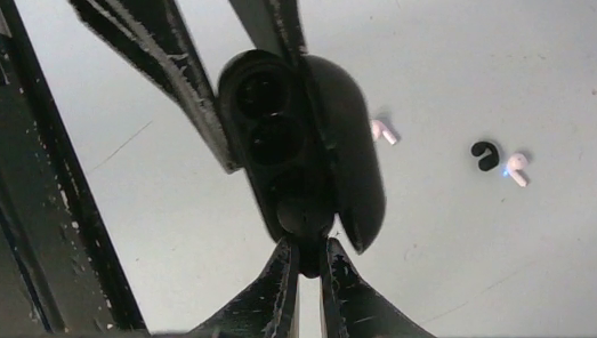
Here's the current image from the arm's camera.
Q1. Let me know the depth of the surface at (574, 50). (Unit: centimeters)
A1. 43.4 cm.

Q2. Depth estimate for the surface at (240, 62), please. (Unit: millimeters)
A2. 139 mm.

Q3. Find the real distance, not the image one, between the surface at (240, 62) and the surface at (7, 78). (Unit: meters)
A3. 0.375 m.

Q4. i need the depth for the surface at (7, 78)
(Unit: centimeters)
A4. 42.9 cm.

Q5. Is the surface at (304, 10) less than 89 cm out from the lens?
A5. Yes.

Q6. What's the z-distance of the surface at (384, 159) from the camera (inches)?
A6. 17.2 in.

